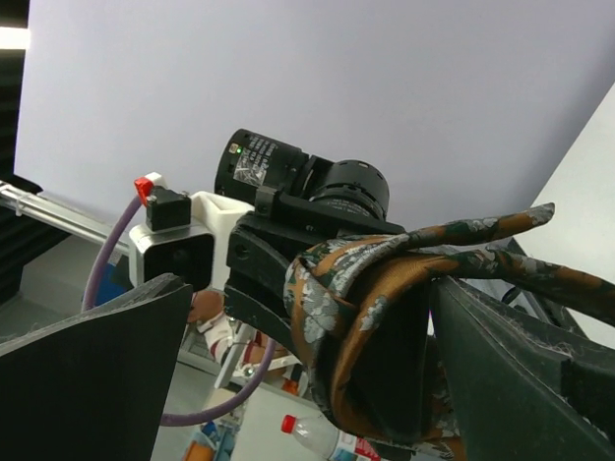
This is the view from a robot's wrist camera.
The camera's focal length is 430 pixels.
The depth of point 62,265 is 3.182 metres.
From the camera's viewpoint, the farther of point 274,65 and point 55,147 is point 55,147.
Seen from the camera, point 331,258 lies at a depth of 0.170 metres.
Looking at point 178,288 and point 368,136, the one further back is point 368,136.
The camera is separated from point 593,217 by 0.552 metres.
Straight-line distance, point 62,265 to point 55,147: 2.735 metres.
